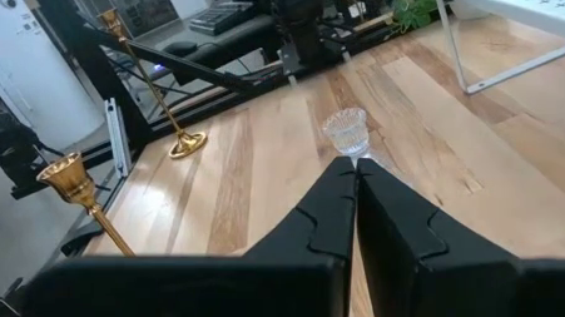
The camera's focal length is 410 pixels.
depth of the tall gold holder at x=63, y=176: 290 millimetres
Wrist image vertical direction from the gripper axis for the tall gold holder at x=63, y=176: down
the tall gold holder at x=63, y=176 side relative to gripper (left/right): left
